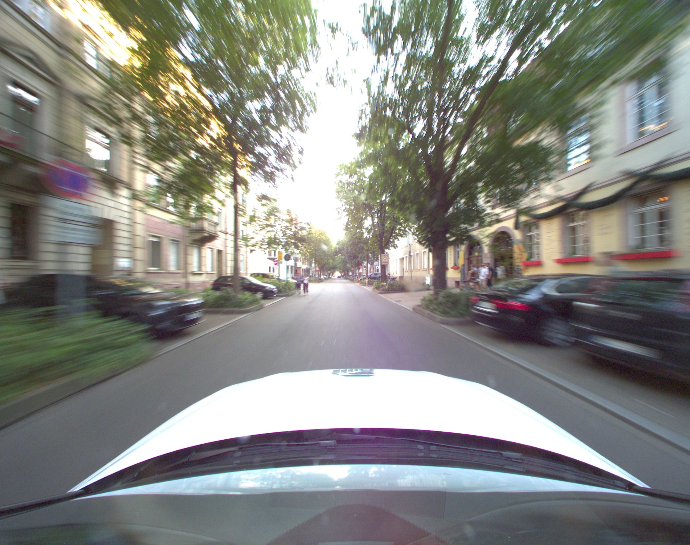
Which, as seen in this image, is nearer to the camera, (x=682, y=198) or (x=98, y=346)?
(x=98, y=346)

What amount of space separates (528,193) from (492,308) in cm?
267

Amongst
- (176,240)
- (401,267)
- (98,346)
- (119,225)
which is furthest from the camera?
(401,267)

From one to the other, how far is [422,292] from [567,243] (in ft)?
29.6

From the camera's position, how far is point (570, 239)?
36.1ft

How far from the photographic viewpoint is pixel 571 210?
35.3 feet

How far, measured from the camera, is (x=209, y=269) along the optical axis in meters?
20.6

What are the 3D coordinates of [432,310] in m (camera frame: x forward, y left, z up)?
(9.02, -2.88, -1.35)

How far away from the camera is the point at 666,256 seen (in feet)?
24.6

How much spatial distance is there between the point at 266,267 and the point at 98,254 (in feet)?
110

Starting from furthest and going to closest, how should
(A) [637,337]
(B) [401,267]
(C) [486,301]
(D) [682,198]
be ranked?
1. (B) [401,267]
2. (D) [682,198]
3. (C) [486,301]
4. (A) [637,337]

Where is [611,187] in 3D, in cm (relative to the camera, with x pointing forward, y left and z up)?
(916, -927, 293)

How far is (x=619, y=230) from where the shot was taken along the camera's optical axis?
8913mm

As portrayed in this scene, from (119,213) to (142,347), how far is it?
34.2ft

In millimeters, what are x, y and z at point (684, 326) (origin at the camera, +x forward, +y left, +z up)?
(2846, -3688, -602)

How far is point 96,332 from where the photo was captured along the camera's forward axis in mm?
4230

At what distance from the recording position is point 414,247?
32.4 m

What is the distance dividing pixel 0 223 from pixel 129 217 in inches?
189

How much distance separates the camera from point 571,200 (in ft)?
34.0

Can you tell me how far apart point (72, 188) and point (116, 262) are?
31.8 ft

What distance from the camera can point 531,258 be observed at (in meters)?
12.9

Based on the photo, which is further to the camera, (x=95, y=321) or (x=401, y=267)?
(x=401, y=267)

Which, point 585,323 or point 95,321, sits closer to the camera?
point 585,323
